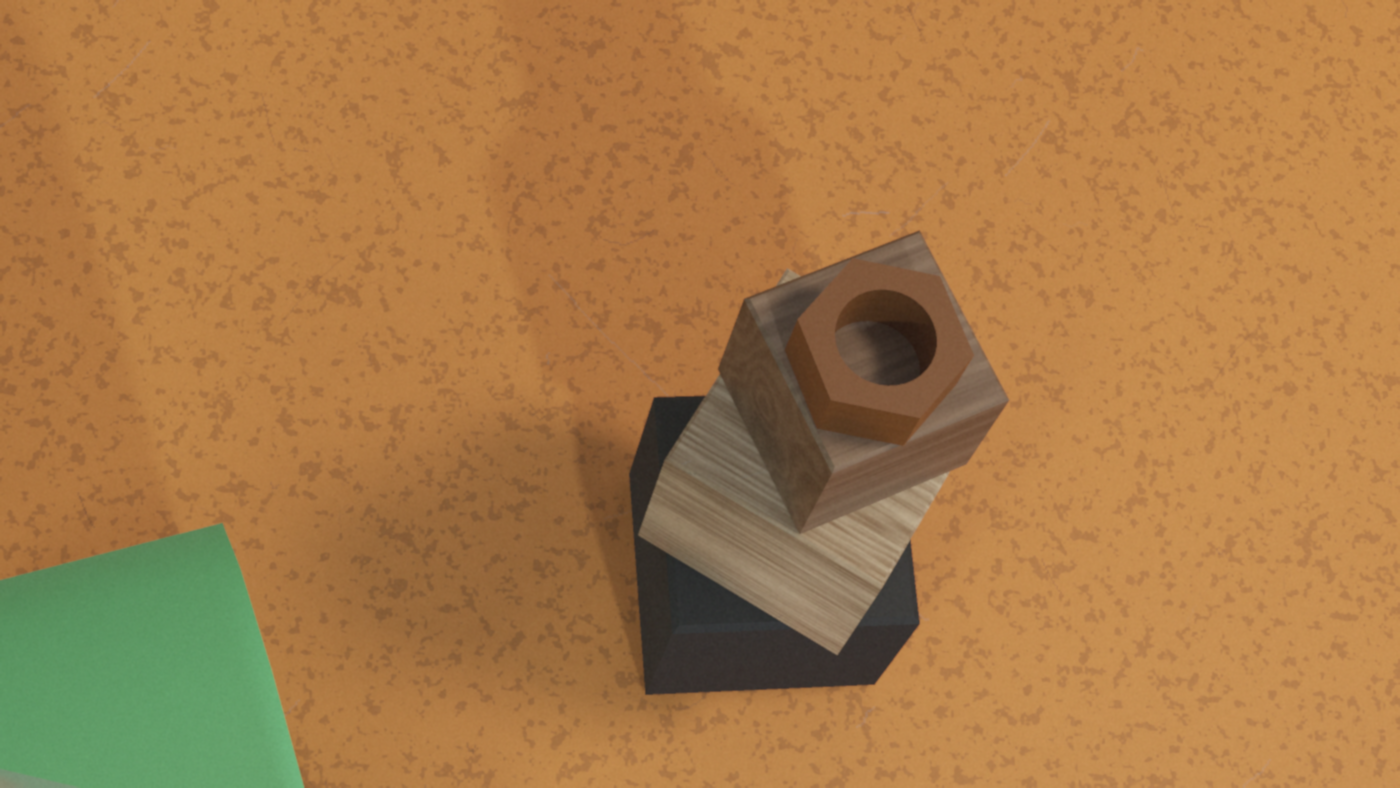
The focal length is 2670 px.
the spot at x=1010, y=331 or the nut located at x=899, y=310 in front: the nut located at x=899, y=310
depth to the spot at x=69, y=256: 57.3 cm
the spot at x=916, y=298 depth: 43.9 cm
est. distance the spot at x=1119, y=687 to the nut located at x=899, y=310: 15.6 cm
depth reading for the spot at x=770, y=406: 46.0 cm
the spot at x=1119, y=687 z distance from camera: 56.9 cm
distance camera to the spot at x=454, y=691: 55.0 cm
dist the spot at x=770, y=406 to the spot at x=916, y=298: 3.6 cm
